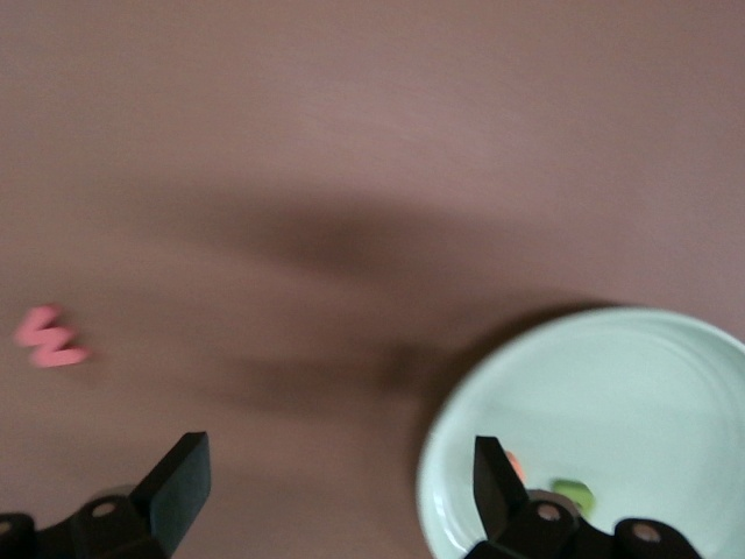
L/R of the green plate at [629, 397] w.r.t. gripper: right
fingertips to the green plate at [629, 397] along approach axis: 0.08 meters
